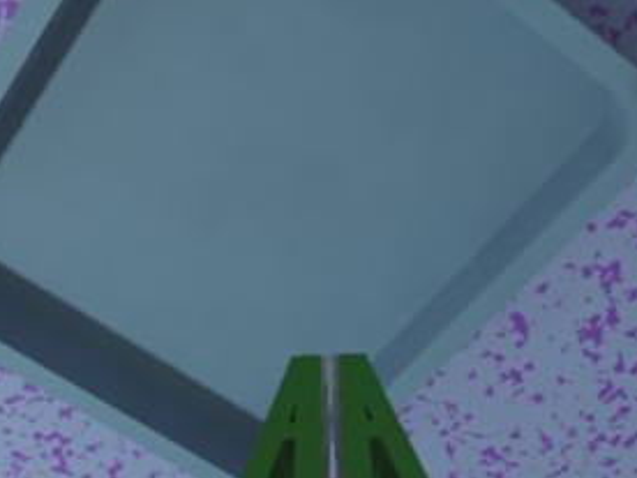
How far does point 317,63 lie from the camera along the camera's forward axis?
221 millimetres

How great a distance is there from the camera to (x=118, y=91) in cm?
22.5

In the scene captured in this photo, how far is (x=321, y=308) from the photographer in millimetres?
256

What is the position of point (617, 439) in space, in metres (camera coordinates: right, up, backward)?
(0.093, -0.063, -0.281)

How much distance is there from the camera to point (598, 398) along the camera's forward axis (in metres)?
0.273

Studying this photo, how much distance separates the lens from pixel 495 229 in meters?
0.243

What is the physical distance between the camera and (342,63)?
0.221 meters

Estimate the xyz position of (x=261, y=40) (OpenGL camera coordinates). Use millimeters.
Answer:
(-14, 50, -219)

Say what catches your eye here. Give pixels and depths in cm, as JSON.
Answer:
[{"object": "tray", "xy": [259, 137], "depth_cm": 23.1}]

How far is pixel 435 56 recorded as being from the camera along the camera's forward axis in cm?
22.0

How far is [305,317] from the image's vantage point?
0.845 ft
